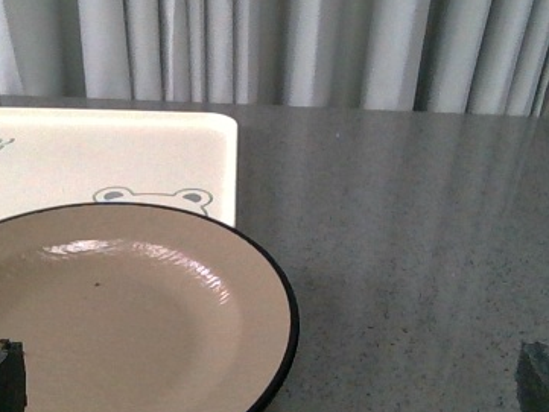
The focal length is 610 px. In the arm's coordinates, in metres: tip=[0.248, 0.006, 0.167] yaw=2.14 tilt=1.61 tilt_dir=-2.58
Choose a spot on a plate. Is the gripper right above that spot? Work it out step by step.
Plate: at (88, 338)
Going straight down, the gripper lands: below the image
Error right in the image ≈ -0.078 m
Error up in the image ≈ 0.186 m
Image right, in the arm's axes = (cos(yaw), sin(yaw)) = (cos(2.14), sin(2.14)) = (-0.539, 0.842)
Image up, in the arm's axes = (-sin(yaw), cos(yaw)) = (-0.842, -0.539)
Move = error right * image right + error up * image up = -0.078 * (-0.539, 0.842) + 0.186 * (-0.842, -0.539) = (-0.115, -0.166) m
New position = tip + move = (0.248, 0.006) + (-0.115, -0.166) = (0.133, -0.160) m
Distance to move = sqrt((-0.115)^2 + (-0.166)^2) = 0.202 m
Lined up (within 0.02 m)? 0.202 >= 0.02, so no
